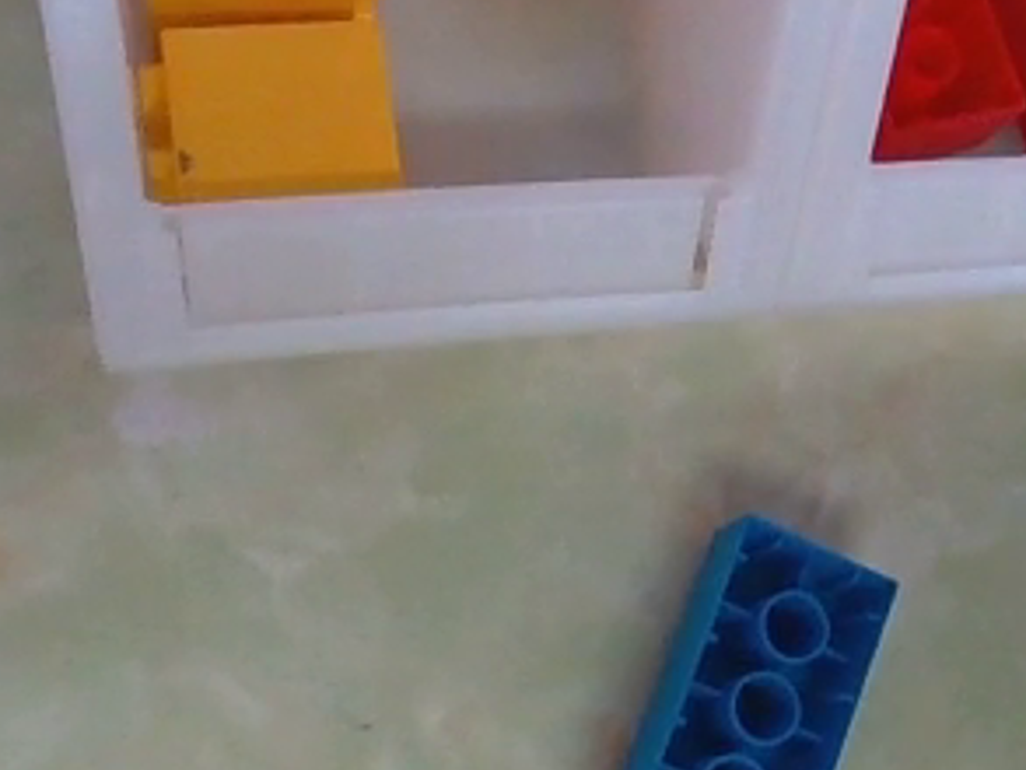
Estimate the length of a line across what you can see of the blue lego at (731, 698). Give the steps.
Real size ≈ 3.5 cm
Edges: (663, 673), (843, 741)
Size in pixels = sqrt((843 - 663)^2 + (741 - 673)^2) = 192 px
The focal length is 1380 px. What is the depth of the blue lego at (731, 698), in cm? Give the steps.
Distance = focal length * real size / size in pixels = 1380 * 3.5 / 192 = 25.2 cm
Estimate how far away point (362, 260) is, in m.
0.23
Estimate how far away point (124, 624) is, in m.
0.25
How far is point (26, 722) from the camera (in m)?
0.24
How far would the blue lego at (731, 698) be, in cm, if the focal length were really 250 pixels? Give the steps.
Distance = focal length * real size / size in pixels = 250 * 3.5 / 192 = 4.6 cm
